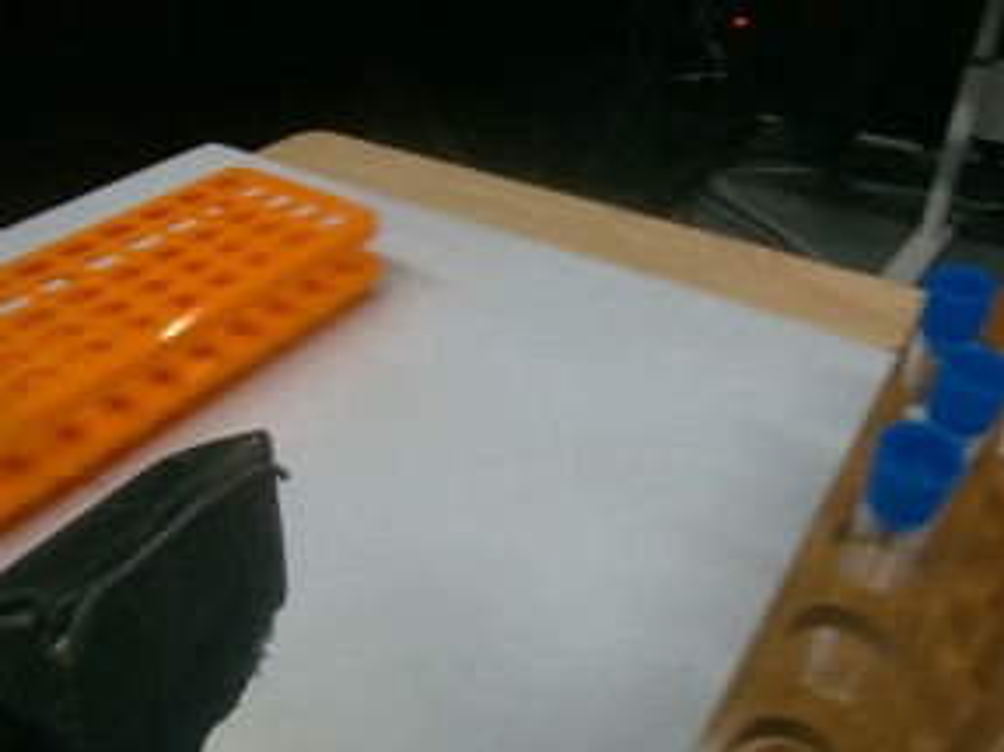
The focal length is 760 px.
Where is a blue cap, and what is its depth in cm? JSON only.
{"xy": [914, 456], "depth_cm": 14.6}
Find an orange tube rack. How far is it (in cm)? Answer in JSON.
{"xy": [40, 362], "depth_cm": 31.1}
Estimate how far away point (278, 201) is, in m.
0.421
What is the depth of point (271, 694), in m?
0.248
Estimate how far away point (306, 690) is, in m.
0.249
